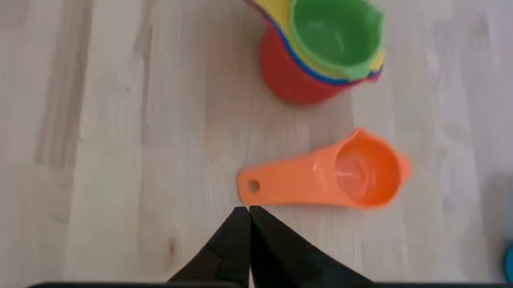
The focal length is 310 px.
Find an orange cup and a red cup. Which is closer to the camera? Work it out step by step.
Orange cup: pixel (353, 174), depth ≈ 26.5 cm
Red cup: pixel (296, 87), depth ≈ 23.9 cm
Compare the depths: 23.9 < 26.5
Closer to the camera: red cup
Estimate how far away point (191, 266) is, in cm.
6.4
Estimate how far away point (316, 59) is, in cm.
20.9
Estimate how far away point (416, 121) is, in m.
0.302
